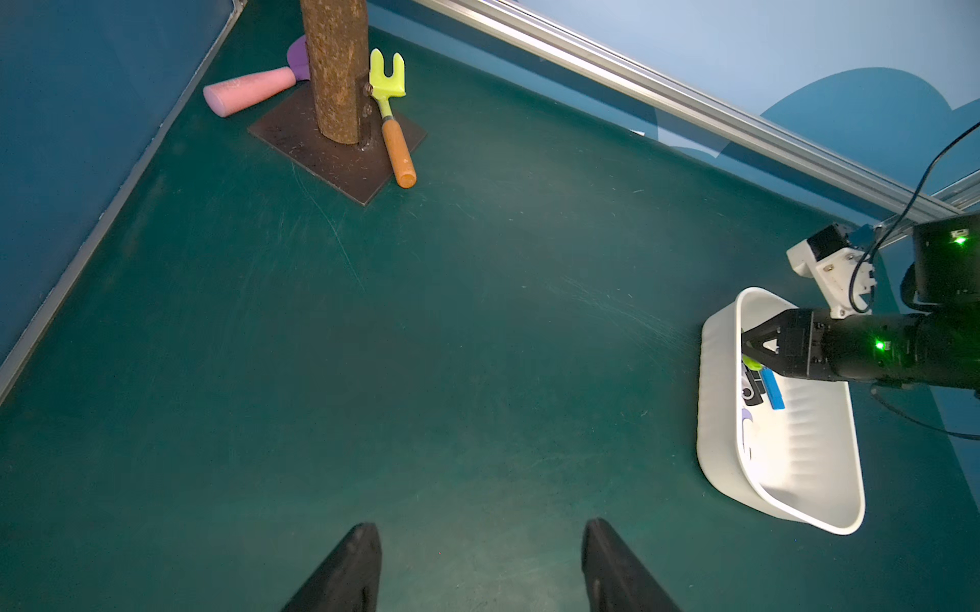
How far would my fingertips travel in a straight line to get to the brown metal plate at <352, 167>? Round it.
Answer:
Estimated at 0.38 m.
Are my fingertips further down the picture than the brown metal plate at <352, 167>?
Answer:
Yes.
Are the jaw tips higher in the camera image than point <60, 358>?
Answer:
No.
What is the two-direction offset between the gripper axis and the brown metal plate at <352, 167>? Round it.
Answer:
Move the gripper 0.15 m left and 0.06 m up.
